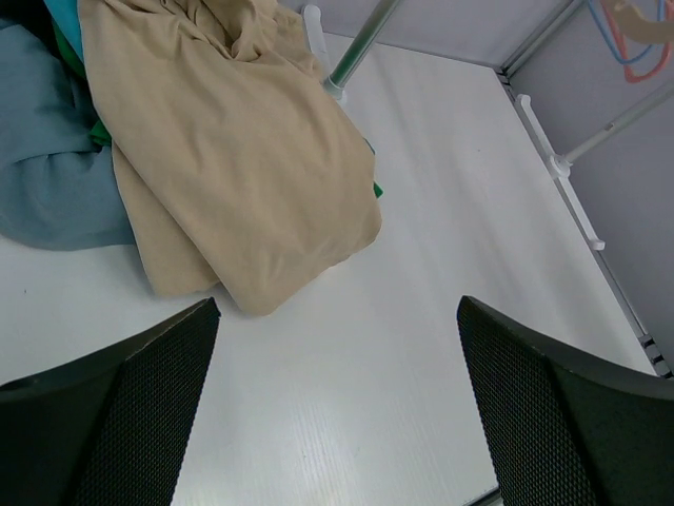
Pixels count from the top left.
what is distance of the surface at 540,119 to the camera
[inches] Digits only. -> 35.9
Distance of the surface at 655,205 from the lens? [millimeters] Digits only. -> 742
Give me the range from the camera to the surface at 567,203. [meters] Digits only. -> 0.791
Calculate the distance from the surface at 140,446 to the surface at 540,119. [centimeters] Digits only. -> 101.8
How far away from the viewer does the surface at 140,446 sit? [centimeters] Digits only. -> 9.2
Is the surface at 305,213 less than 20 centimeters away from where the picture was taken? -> nope
